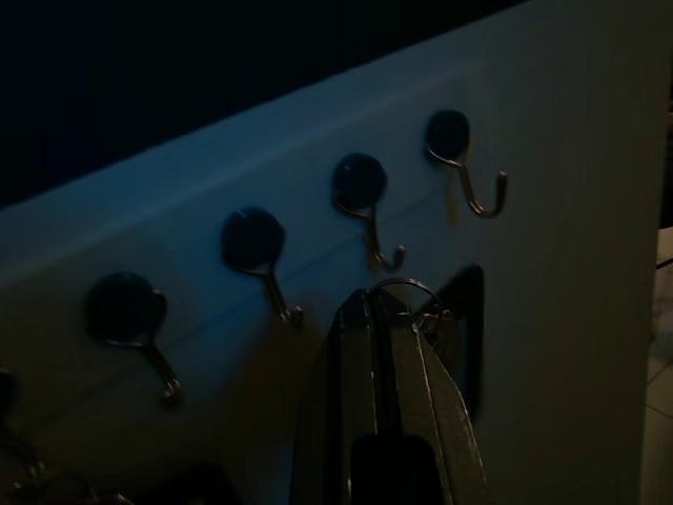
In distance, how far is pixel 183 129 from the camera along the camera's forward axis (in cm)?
11.1

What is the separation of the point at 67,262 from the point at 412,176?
111 millimetres

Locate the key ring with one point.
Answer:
[409,289]

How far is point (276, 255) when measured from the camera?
0.412ft

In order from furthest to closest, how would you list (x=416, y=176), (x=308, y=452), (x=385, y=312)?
(x=416, y=176) → (x=385, y=312) → (x=308, y=452)

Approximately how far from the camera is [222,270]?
0.12m

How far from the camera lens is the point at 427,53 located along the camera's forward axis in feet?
0.49

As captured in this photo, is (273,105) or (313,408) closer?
(313,408)

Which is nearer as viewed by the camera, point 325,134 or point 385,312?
point 385,312

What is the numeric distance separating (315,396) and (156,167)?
0.232 feet

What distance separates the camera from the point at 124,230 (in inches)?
4.18

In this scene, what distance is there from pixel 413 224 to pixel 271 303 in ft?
0.20

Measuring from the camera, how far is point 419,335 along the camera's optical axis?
0.09 m

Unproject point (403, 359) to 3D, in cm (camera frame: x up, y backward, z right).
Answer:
(-2.0, -8.2, 1.4)

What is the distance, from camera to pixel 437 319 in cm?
15.6

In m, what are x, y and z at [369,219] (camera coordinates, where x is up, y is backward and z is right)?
(0.012, -0.144, 0.012)

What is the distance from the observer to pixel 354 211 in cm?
14.0

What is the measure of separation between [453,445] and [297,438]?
2.7cm
